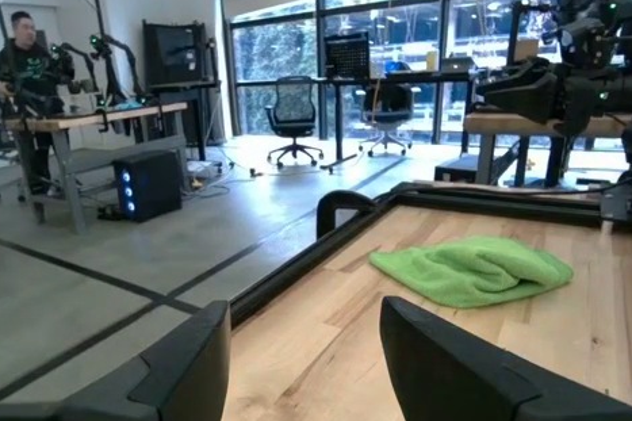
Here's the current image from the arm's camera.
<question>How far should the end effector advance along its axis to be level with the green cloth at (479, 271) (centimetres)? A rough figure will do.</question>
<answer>I'd say 32 centimetres.</answer>
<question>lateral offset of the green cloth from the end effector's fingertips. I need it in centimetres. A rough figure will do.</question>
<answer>About 22 centimetres right.</answer>
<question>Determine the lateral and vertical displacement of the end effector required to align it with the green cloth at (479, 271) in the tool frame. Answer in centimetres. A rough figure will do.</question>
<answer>You'd move 22 centimetres right and 13 centimetres down.</answer>
